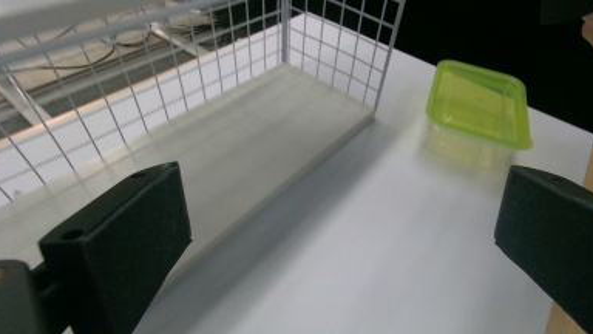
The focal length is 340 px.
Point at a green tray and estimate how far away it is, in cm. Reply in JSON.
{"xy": [481, 104], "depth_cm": 45.6}
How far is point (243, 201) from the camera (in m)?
0.300
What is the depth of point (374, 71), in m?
0.501
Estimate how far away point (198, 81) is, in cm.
44.2
